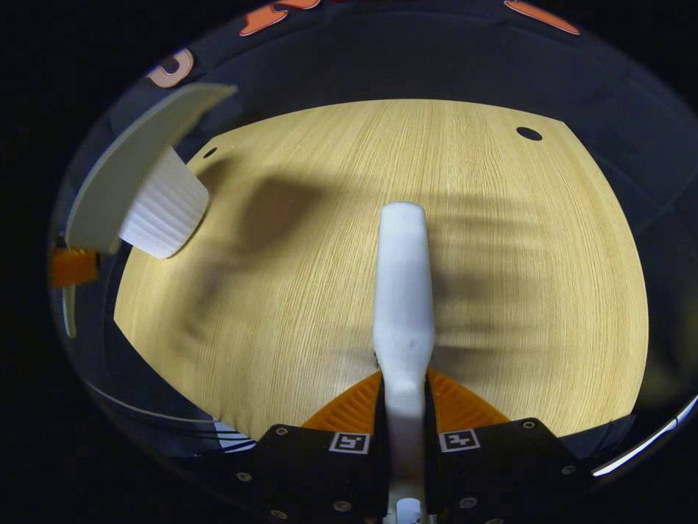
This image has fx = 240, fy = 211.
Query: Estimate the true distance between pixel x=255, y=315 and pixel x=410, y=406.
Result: around 18.2 cm
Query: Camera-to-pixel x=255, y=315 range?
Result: around 22.4 cm
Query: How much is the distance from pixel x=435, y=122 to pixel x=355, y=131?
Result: around 11.7 cm
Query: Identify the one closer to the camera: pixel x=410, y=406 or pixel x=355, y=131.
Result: pixel x=410, y=406
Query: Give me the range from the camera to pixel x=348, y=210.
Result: around 24.6 cm
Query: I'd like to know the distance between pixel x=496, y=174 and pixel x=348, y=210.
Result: around 17.1 cm
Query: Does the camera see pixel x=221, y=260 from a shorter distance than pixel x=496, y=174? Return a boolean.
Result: false
